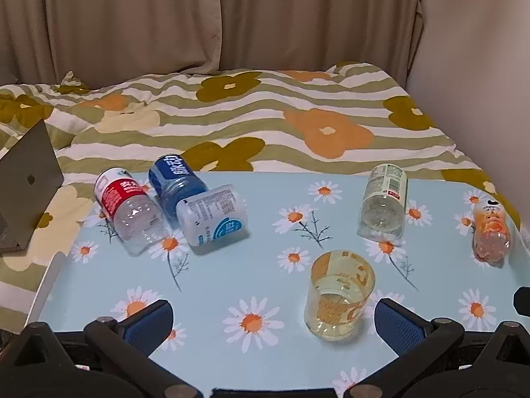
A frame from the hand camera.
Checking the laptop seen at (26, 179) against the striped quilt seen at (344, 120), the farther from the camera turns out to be the striped quilt.
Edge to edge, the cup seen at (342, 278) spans 2.0 inches.
